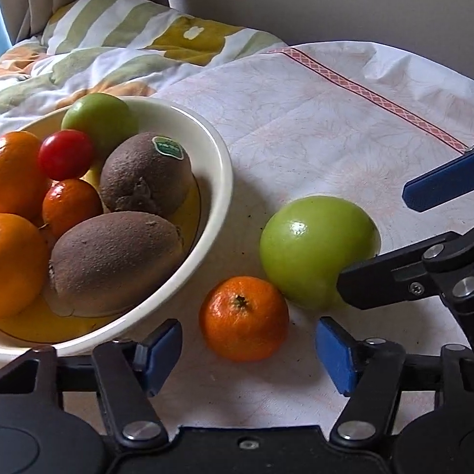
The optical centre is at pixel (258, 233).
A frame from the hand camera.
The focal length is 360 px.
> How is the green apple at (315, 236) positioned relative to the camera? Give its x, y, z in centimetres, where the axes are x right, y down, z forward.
(2.7, -0.3, 14.9)
